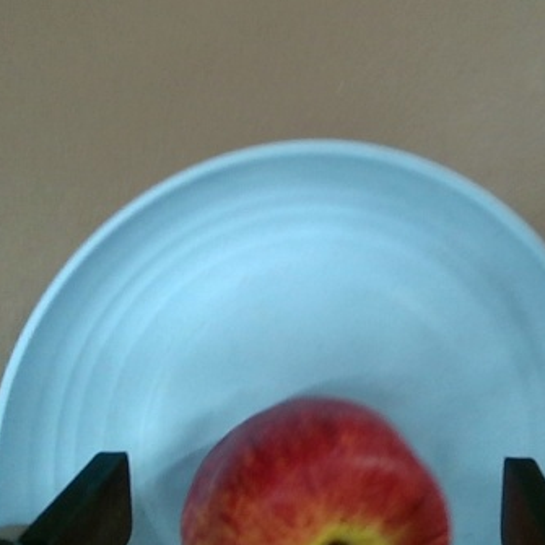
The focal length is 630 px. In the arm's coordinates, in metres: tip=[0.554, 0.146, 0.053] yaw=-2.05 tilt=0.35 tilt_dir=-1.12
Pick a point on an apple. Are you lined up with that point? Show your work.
Apple: at (314, 529)
Spot straight below the gripper: (318, 494)
Gap right in the image ≈ -0.003 m
Gap up in the image ≈ -0.005 m
Image right, in the arm's axes = (cos(yaw), sin(yaw)) = (cos(-2.05), sin(-2.05)) = (-0.461, -0.887)
Image up, in the arm's axes = (-sin(yaw), cos(yaw)) = (0.887, -0.461)
Move = gap right × image right + gap up × image up = -0.003 × (-0.461, -0.887) + (-0.005) × (0.887, -0.461) = (-0.003, 0.005) m
New position = tip + move = (0.554, 0.146) + (-0.003, 0.005) = (0.551, 0.151) m
Length of the move = √((-0.003)² + 0.005²) = 0.006 m
Lined up (within 0.02 m)? 0.006 < 0.02, so yes
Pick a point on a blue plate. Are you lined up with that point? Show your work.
Blue plate: at (344, 269)
Spot straight below the gripper: (318, 494)
Gap right in the image ≈ 0.016 m
Gap up in the image ≈ 0.068 m
Image right, in the arm's axes = (cos(yaw), sin(yaw)) = (cos(-2.05), sin(-2.05)) = (-0.461, -0.887)
Image up, in the arm's axes = (-sin(yaw), cos(yaw)) = (0.887, -0.461)
Move = gap right × image right + gap up × image up = 0.016 × (-0.461, -0.887) + 0.068 × (0.887, -0.461) = (0.053, -0.046) m
New position = tip + move = (0.554, 0.146) + (0.053, -0.046) = (0.607, 0.100) m
Length of the move = √(0.053² + (-0.046)²) = 0.070 m
Lined up (within 0.02 m)? 0.070 ≥ 0.02, so no
